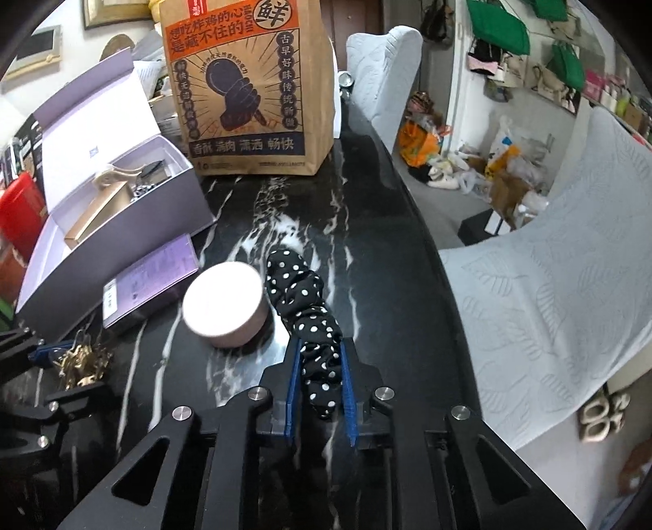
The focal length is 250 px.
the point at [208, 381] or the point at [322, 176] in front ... point at [208, 381]
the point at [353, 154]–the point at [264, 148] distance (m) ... 0.110
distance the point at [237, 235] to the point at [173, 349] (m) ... 0.104
